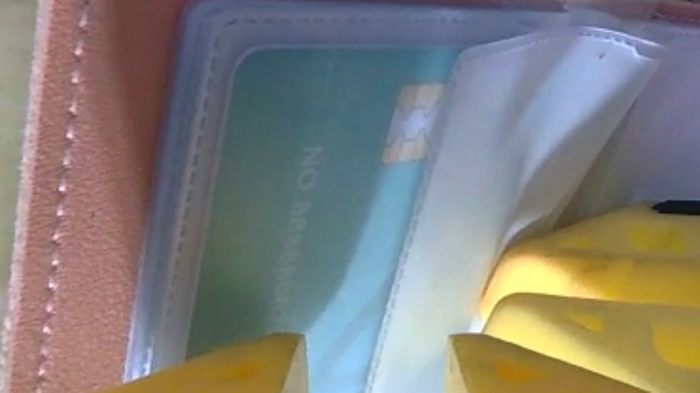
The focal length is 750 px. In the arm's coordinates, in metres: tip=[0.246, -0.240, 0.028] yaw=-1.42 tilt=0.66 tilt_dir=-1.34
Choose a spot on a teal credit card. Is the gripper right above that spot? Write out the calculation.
Teal credit card: at (311, 206)
Where the gripper would land: (339, 289)
Error right in the picture ≈ -0.005 m
Error up in the picture ≈ 0.016 m
Picture right, in the arm's axes = (cos(yaw), sin(yaw)) = (cos(-1.42), sin(-1.42)) = (0.150, -0.989)
Picture up, in the arm's axes = (-sin(yaw), cos(yaw)) = (0.989, 0.150)
Move = error right × picture right + error up × picture up = -0.005 × (0.150, -0.989) + 0.016 × (0.989, 0.150) = (0.015, 0.007) m
New position = tip + move = (0.246, -0.240) + (0.015, 0.007) = (0.261, -0.233) m
Length of the move = √(0.015² + 0.007²) = 0.017 m
Lined up (within 0.02 m)? 0.017 < 0.02, so yes
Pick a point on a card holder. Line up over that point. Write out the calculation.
Card holder: at (74, 150)
Where the gripper would land: (339, 289)
Error right in the picture ≈ -0.029 m
Error up in the picture ≈ 0.030 m
Picture right, in the arm's axes = (cos(yaw), sin(yaw)) = (cos(-1.42), sin(-1.42)) = (0.150, -0.989)
Picture up, in the arm's axes = (-sin(yaw), cos(yaw)) = (0.989, 0.150)
Move = error right × picture right + error up × picture up = -0.029 × (0.150, -0.989) + 0.030 × (0.989, 0.150) = (0.025, 0.033) m
New position = tip + move = (0.246, -0.240) + (0.025, 0.033) = (0.271, -0.207) m
Length of the move = √(0.025² + 0.033²) = 0.041 m
Lined up to begin with (within 0.02 m)? 0.041 ≥ 0.02, so no
